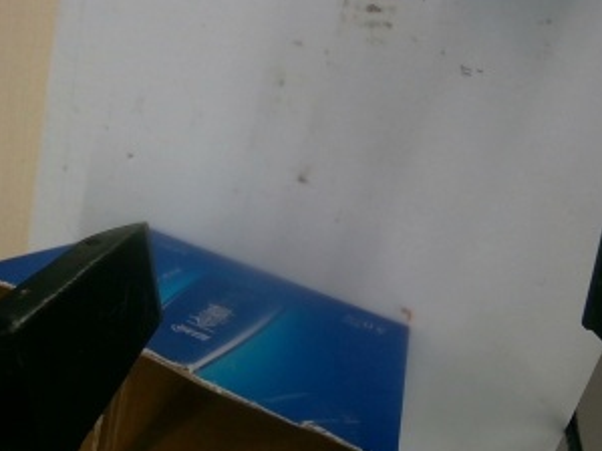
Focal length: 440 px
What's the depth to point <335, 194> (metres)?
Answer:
Looks like 0.34 metres.
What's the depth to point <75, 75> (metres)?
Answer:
Looks like 0.38 metres.
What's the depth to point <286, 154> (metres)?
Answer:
Looks like 0.35 metres.
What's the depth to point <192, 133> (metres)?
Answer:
Looks like 0.37 metres.
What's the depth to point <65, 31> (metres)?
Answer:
Looks like 0.38 metres.
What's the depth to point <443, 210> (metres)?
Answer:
Looks like 0.32 metres.
